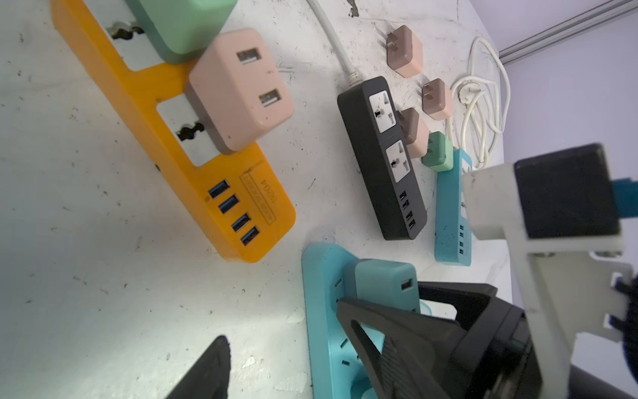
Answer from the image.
Input: Which is closer: the spot at pixel (359,75), the spot at pixel (122,39)?
[A] the spot at pixel (122,39)
[B] the spot at pixel (359,75)
Output: A
Input: How far is the spot at pixel (402,141) from me, looking through this camera?
[A] 172 mm
[B] 453 mm
[C] 279 mm
Output: C
Input: Compute the depth of the spot at pixel (422,316) in camera coordinates.
[A] 239 mm
[B] 676 mm
[C] 402 mm
[D] 142 mm
Output: D
Input: The spot at pixel (308,22) or the spot at pixel (70,98), farther from camera?
[A] the spot at pixel (70,98)
[B] the spot at pixel (308,22)
Output: B
Input: For this image, determine the depth of the spot at pixel (538,115).
[A] 2902 mm
[B] 693 mm
[C] 1418 mm
[D] 5936 mm
Output: B
Input: Roughly how far is the spot at pixel (422,316) from the spot at pixel (402,141) in the actual scene?
[A] 369 mm
[B] 184 mm
Output: B
